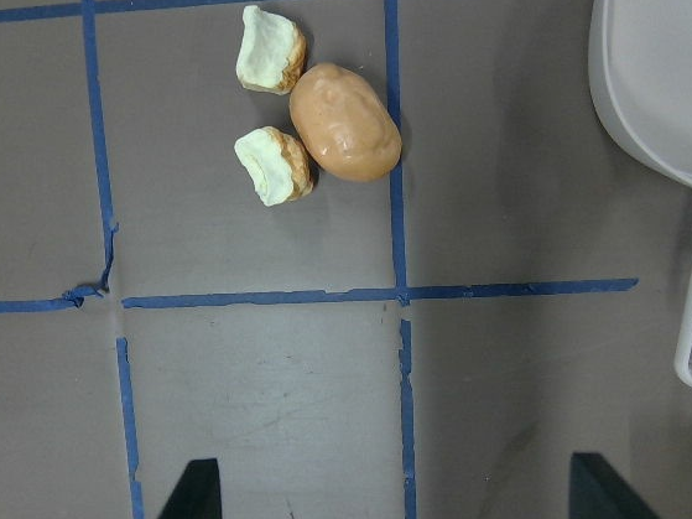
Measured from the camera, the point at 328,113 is 39.7 centimeters away.
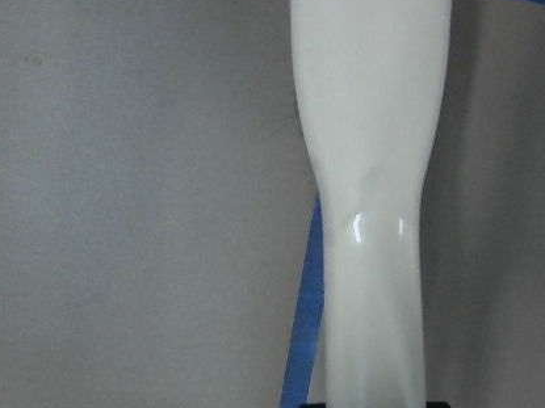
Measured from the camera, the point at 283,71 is 20.8 centimeters away.
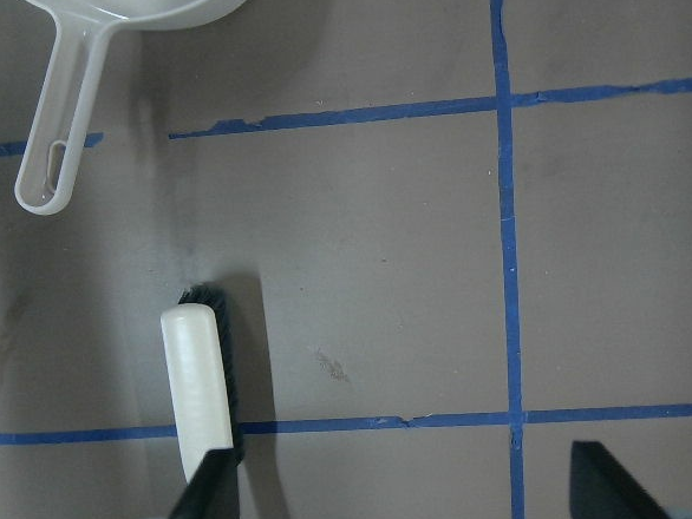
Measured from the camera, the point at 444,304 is 41.6 centimeters away.
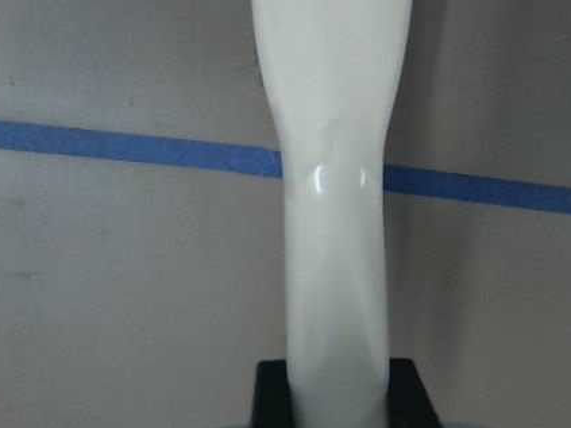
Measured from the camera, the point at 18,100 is 21.3 centimeters away.
